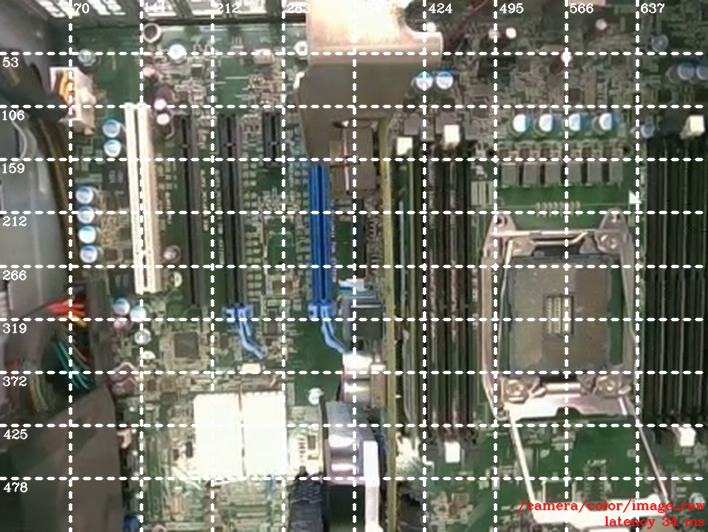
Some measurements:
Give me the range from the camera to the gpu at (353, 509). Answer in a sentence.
It's roughly 12.5 cm from the lens.
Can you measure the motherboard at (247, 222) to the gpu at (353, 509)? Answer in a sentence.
My estimate is 19.6 cm.
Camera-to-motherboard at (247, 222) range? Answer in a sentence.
It's roughly 30.1 cm from the lens.
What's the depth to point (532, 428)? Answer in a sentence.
It's roughly 31.6 cm from the lens.
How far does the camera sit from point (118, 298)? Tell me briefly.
Close to 29.4 cm.
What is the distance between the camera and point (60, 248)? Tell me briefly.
Roughly 29.0 cm.
